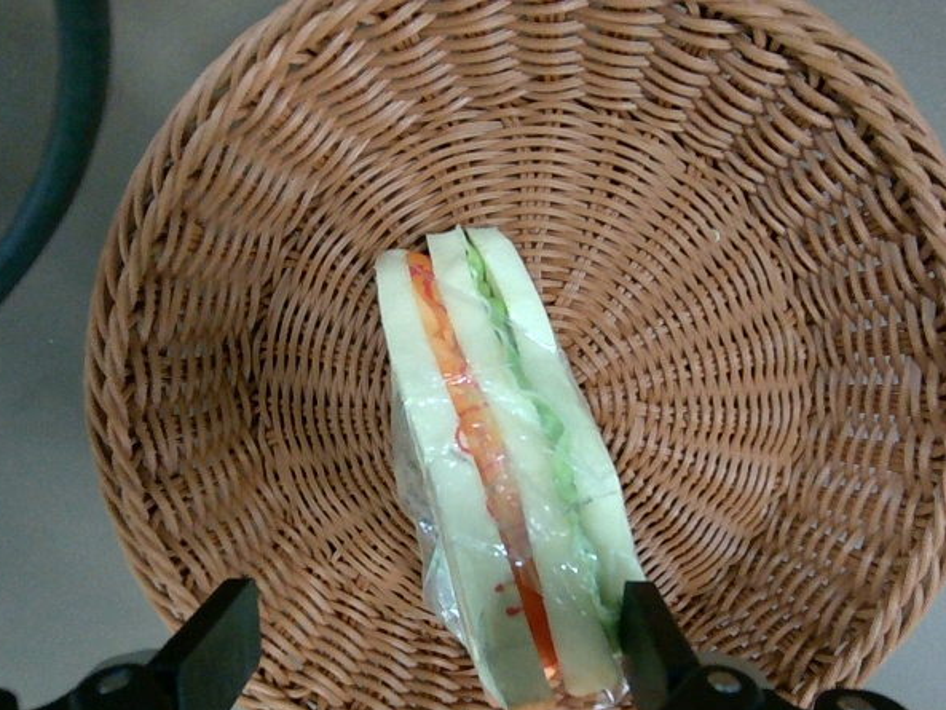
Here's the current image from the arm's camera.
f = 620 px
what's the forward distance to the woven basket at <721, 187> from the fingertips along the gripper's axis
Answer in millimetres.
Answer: 81
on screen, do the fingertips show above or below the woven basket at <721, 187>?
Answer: below
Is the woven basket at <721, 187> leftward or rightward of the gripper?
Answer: right
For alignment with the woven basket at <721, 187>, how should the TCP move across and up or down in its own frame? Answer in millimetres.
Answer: right: 97; up: 115
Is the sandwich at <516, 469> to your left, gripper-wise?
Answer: nope
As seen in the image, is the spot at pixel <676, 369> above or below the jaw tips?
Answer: above
